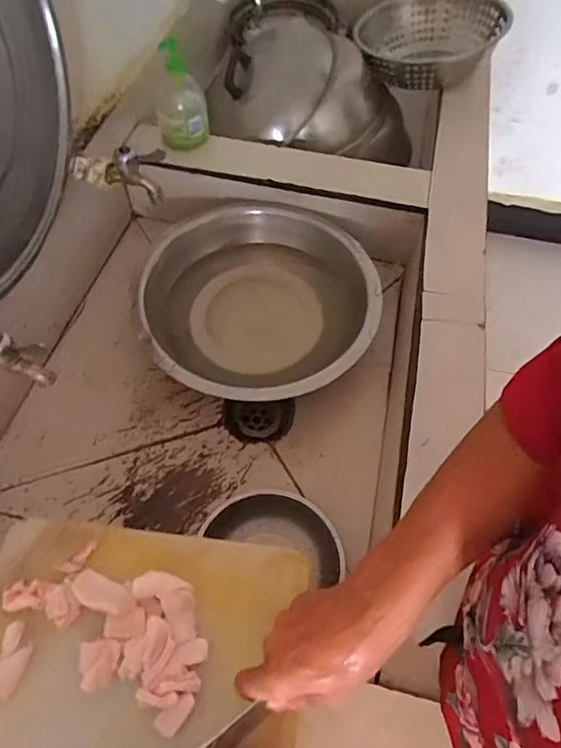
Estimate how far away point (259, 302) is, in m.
0.784
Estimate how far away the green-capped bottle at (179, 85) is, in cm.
88.4
